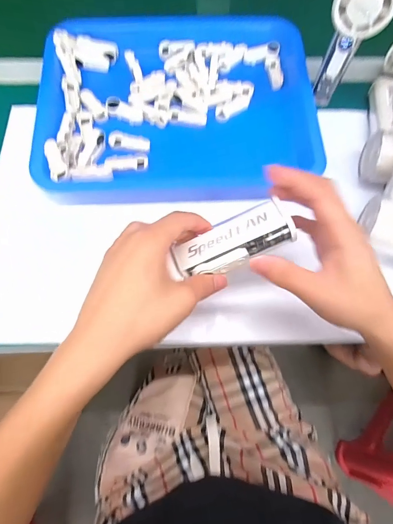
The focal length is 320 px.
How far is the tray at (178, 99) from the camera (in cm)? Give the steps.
Edges: (35, 115), (317, 108)
Actual span ≈ 37.0 cm
Span in pixels = sqrt((317 - 35)^2 + (115 - 108)^2) = 282 px
Depth = focal length * actual span / span in pixels = 320 * 37.0 / 282 = 42.0 cm
